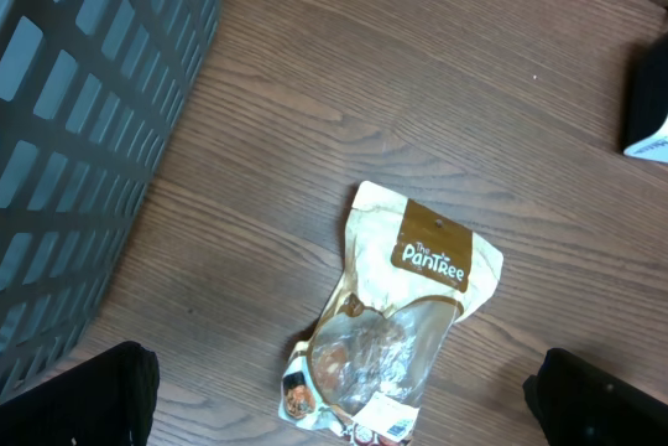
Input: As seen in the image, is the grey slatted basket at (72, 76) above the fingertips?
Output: yes
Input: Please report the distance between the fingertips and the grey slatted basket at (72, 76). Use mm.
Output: 159 millimetres
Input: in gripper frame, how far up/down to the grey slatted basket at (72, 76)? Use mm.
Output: up: 55 millimetres
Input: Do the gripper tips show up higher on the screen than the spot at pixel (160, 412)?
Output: yes
